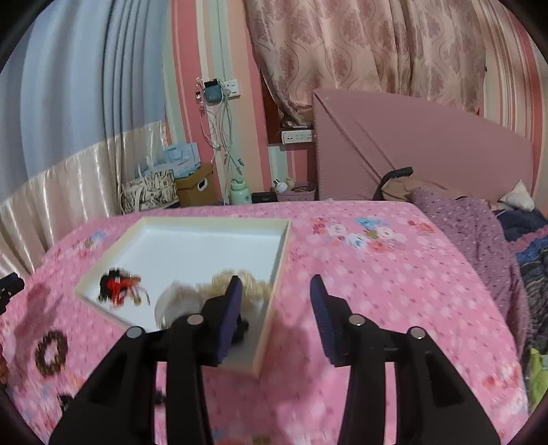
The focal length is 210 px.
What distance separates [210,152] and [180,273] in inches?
34.87

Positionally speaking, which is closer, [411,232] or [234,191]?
[411,232]

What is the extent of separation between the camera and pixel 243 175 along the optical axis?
1082mm

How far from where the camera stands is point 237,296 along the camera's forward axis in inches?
4.08

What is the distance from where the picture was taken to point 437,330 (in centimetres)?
16.4

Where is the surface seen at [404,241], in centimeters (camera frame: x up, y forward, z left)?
(-2.8, 30.3, -21.6)

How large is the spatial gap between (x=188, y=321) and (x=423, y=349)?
0.090 m

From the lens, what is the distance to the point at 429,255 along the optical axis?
10.45 inches

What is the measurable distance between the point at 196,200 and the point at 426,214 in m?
0.955

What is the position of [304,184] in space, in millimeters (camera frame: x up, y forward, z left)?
(209, 1072, -154)

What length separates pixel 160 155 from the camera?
3.260 feet

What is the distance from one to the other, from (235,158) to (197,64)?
0.560 m

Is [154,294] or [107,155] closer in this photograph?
[154,294]

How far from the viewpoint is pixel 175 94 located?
864 millimetres

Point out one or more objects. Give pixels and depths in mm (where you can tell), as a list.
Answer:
- brown bead bracelet (51,353)
- cardboard box (195,185): 917 mm
- pink headboard (411,144): 800 mm
- shallow white tray (206,246): 351 mm

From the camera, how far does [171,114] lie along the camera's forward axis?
36.37 inches

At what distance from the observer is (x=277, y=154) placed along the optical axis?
1.018m

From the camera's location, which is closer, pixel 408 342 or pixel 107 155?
pixel 408 342
